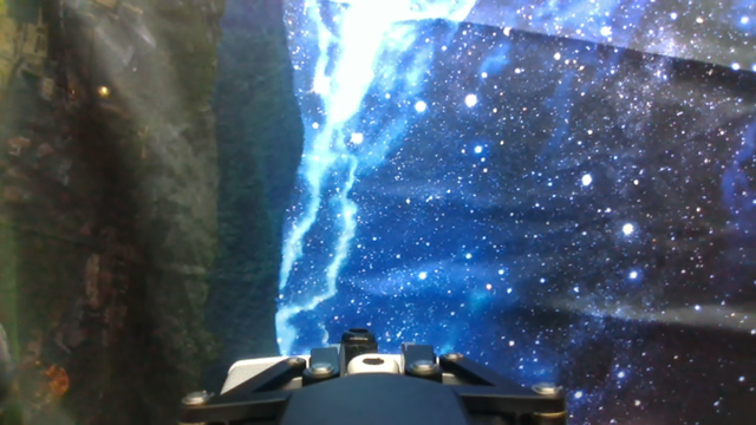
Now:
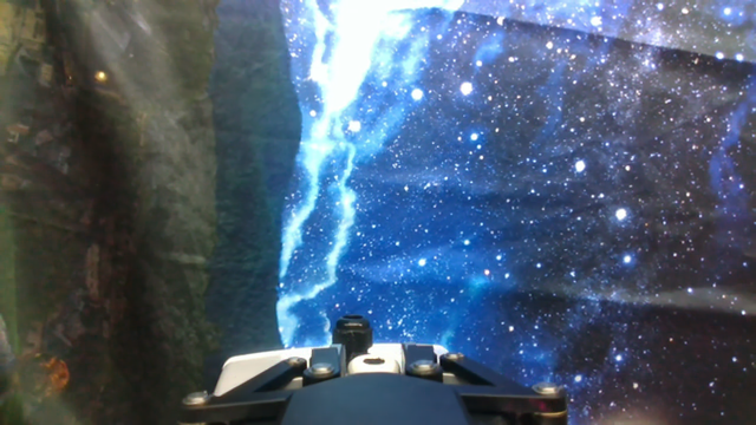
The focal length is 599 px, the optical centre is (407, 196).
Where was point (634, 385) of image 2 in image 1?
[636, 402]
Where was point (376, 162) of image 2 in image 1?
[378, 174]
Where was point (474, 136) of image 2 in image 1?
[478, 148]
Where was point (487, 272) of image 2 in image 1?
[489, 286]
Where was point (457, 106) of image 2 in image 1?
[461, 118]
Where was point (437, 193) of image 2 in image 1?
[439, 205]
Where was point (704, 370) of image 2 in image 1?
[709, 388]
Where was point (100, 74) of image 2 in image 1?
[103, 89]
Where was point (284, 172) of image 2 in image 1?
[285, 185]
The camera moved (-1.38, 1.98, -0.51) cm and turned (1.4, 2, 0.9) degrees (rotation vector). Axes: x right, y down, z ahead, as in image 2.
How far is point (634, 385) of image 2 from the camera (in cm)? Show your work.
In image 1: (636, 402)
Lens distortion: small
With the camera's turn undone = (636, 402) rotated by (-1.4, -2, -0.9) degrees = (617, 412)
Disparity in y = 412 − 385 = 27 px
Pixels from centre = 412 − 196 = 216 px
Depth = (focal length × move down − pixels from centre × move ahead) / disparity = (599 × 1.98 − 216 × (-0.51)) / 27 = (1186.02 − (-110.16)) / 27 = 1296.18 / 27 = 48.0 cm
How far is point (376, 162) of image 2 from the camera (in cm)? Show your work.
In image 1: (378, 174)
Lens distortion: small
With the camera's turn undone = (378, 174) rotated by (-1.4, -2, -0.9) degrees = (357, 189)
Disparity in y = 189 − 162 = 27 px
Pixels from centre = 189 − 196 = -7 px
Depth = (focal length × move down − pixels from centre × move ahead) / disparity = (599 × 1.98 − (-7) × (-0.51)) / 27 = (1186.02 − 3.57) / 27 = 1182.45 / 27 = 43.8 cm
